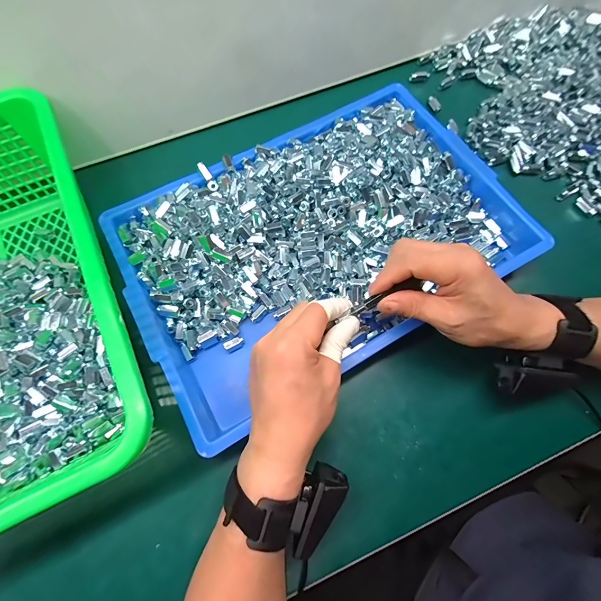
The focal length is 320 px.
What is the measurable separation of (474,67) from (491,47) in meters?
0.044

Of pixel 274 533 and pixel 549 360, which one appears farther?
pixel 549 360

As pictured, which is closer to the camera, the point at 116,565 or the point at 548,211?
the point at 116,565

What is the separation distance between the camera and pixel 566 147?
1.432ft

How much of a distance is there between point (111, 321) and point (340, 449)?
24.1 centimetres

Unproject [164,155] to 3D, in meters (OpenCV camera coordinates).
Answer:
(-0.207, -0.220, 0.478)

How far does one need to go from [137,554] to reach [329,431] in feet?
0.673

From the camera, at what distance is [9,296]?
0.359 meters

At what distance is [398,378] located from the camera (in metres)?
0.342

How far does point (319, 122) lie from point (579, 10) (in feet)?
1.693

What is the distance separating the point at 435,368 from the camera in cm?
34.1

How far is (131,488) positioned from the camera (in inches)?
11.81

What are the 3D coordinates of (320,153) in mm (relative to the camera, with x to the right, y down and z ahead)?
(24, -179, 385)

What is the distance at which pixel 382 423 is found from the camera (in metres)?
0.327

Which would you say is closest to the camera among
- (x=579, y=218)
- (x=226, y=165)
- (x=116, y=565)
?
(x=116, y=565)

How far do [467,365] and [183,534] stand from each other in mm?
326

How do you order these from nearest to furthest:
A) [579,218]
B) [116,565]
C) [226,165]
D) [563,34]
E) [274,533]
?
[274,533] → [116,565] → [226,165] → [579,218] → [563,34]

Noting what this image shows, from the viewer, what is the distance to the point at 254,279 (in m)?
0.356

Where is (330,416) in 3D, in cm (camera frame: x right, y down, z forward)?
(2.3, 9.0, 24.5)

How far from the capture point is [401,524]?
11.47 inches

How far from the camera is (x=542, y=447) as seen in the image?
1.032ft

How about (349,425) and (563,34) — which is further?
(563,34)

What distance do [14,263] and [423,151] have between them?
20.21 inches
